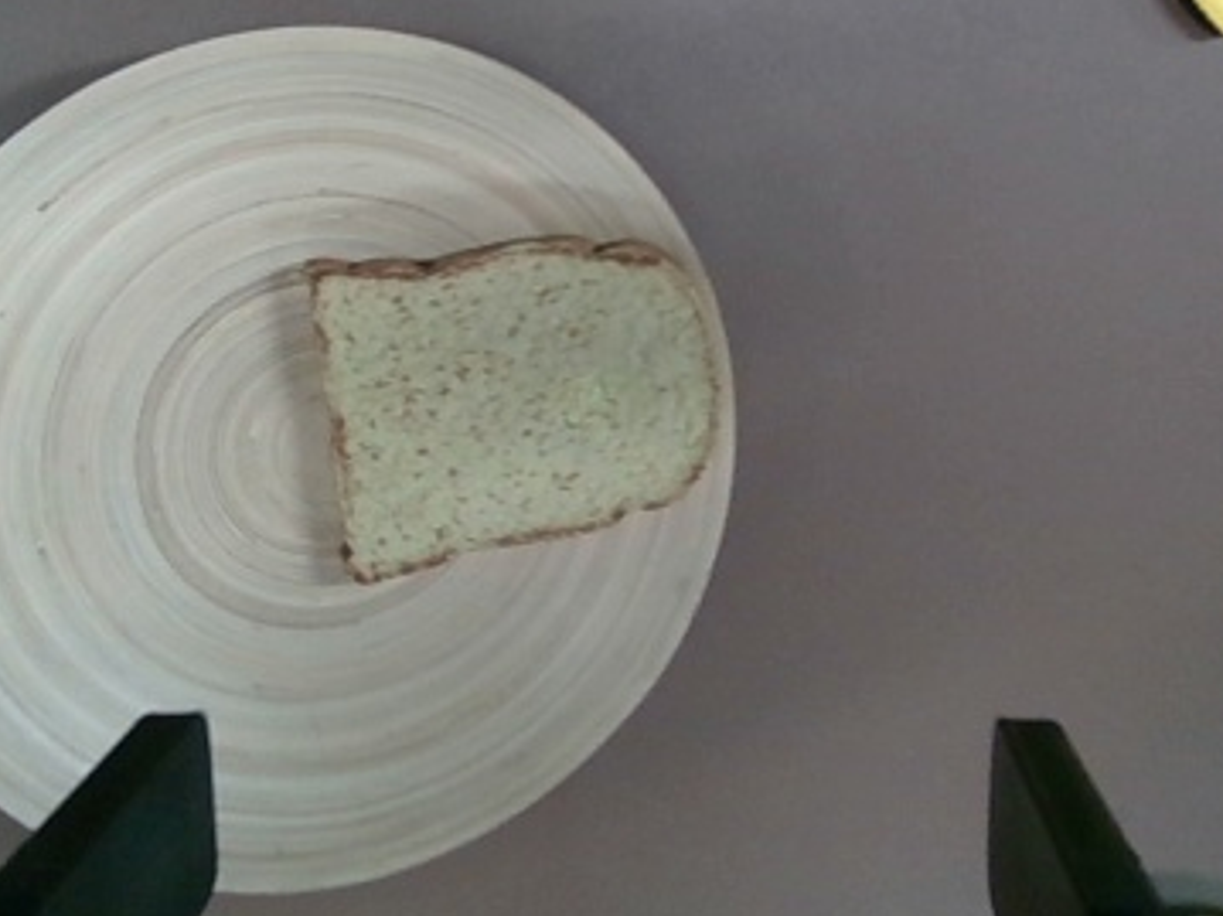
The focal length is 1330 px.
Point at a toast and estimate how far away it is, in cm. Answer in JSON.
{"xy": [516, 403], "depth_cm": 48.6}
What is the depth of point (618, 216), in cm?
50.2
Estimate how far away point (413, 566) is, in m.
0.489
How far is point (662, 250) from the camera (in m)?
0.505
